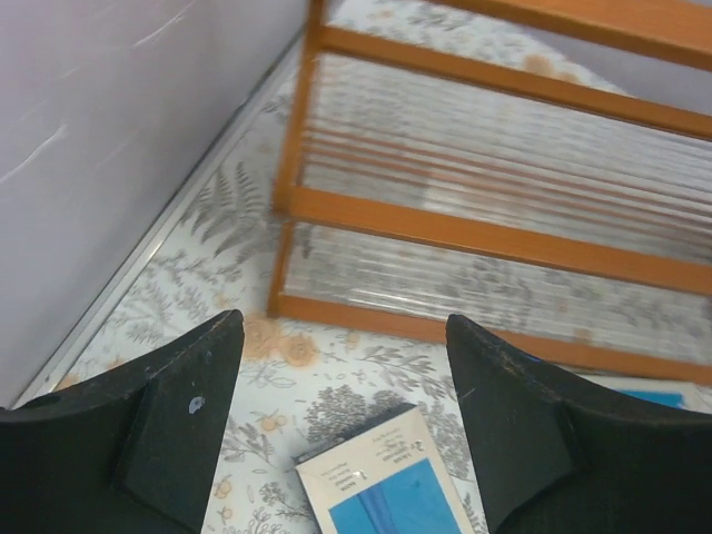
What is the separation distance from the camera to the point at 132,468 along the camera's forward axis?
0.251 ft

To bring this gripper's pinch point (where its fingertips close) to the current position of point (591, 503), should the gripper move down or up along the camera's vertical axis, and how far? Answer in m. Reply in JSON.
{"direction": "down", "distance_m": 0.016}

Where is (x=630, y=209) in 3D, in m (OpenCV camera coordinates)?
(0.319, -0.069, 0.487)

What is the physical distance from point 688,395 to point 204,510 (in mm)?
462

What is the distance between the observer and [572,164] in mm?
492

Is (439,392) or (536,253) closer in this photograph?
(536,253)

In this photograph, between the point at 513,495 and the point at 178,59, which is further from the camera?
the point at 178,59

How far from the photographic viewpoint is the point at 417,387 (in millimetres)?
404

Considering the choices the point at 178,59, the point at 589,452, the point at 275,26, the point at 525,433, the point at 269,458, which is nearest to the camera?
the point at 589,452

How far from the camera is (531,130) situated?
19.48 inches

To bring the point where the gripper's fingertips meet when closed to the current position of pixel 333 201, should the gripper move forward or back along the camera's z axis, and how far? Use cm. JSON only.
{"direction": "forward", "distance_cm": 11.6}

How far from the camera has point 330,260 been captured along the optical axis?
0.422 m

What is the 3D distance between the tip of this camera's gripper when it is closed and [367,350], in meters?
0.264

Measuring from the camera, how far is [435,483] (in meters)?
0.351

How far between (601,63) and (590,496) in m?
0.601

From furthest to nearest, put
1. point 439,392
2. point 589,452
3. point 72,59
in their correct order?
point 439,392, point 72,59, point 589,452

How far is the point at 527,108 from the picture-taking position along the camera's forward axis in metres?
0.502

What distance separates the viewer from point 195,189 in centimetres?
42.9

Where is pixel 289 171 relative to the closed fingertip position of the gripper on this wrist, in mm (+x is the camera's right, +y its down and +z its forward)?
(-33, -77, 109)

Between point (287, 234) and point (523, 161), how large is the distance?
0.910 ft

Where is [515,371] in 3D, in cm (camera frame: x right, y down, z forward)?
(3.6, 2.1, 9.3)

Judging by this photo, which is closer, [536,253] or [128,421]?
[128,421]

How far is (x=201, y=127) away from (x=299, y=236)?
146 millimetres

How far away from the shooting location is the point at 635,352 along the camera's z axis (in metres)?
0.443

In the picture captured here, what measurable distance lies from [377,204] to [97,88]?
19.6 centimetres

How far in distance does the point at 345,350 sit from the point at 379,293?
6.4 centimetres

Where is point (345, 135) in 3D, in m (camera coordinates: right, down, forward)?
(-0.002, -0.143, 0.459)
